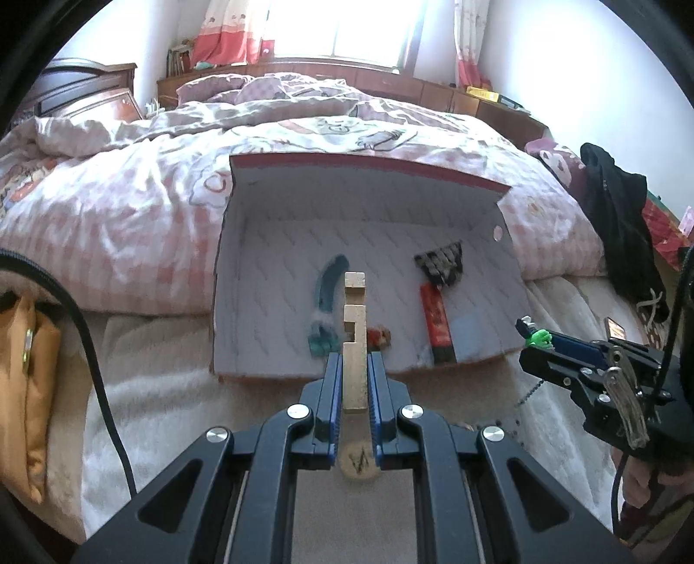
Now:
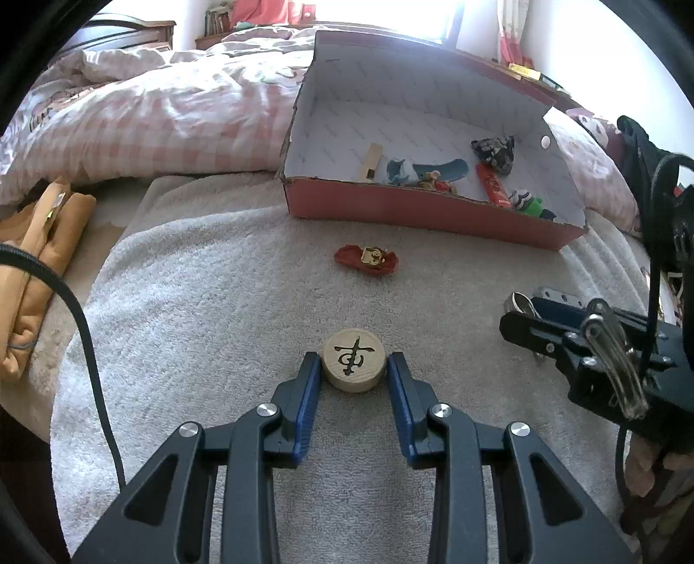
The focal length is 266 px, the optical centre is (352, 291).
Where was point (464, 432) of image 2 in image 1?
on the gripper
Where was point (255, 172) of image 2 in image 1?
[196, 316]
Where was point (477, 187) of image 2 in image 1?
[417, 318]
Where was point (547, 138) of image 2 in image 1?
[499, 228]
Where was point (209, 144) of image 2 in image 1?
[148, 291]
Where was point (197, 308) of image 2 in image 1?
hidden
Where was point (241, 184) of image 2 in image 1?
[186, 331]
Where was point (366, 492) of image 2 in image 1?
out of view
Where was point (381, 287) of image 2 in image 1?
hidden
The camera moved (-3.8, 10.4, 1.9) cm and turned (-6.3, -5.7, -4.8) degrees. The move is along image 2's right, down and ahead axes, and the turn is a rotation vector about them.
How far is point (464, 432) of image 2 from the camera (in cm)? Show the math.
Same point in image 1: it moves with the camera, so can't triangulate
Depth ≈ 6.7 cm
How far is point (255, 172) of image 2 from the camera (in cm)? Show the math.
Same point in image 1: (196, 316)
Lens distortion: too large to triangulate
Depth ≈ 23.5 cm
